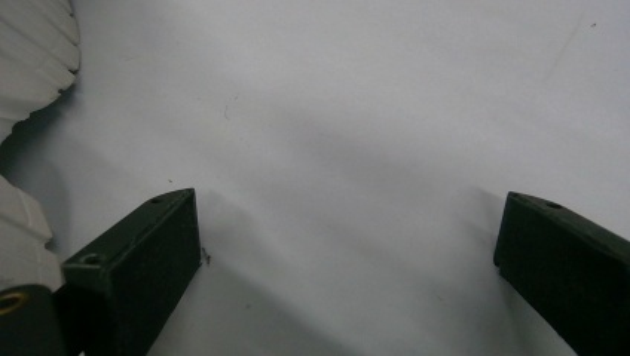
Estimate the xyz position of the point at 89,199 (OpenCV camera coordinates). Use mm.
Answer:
(-78, 8, 112)

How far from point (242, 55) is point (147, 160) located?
58mm

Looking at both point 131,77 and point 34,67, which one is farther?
point 131,77

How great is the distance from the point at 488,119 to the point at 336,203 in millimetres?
67

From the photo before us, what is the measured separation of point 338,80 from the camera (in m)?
0.129

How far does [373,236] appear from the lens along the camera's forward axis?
0.105 meters

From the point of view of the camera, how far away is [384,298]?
0.324 feet

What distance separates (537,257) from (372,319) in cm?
4.8

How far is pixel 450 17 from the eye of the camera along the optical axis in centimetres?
14.5

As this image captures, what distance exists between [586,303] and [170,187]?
105 millimetres

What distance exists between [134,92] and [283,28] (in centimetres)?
6.7

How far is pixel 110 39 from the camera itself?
0.462 ft

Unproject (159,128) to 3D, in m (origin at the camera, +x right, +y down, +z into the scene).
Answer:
(-0.057, -0.018, 0.119)

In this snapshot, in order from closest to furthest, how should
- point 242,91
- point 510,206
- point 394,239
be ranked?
point 510,206
point 394,239
point 242,91

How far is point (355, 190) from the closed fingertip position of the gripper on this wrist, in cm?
0.6

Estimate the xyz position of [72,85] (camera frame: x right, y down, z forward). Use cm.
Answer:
(-9.9, -3.8, 13.0)

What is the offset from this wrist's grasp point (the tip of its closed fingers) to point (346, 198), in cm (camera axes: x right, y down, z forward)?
(0.2, 0.0, -0.3)

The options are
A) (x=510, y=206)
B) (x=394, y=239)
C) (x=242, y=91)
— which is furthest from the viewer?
(x=242, y=91)

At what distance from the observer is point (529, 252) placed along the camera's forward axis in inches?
2.98

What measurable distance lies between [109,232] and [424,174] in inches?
3.70

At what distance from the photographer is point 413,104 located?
12.4cm

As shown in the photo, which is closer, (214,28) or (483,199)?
(483,199)

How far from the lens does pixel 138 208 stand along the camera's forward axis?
2.98 inches

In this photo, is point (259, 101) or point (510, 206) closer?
point (510, 206)

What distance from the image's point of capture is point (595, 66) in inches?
5.17

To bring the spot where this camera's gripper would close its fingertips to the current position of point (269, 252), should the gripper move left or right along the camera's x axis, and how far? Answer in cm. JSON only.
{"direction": "left", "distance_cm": 2.3}

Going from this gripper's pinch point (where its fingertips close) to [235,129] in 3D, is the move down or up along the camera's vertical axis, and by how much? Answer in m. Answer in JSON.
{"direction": "up", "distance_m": 0.024}
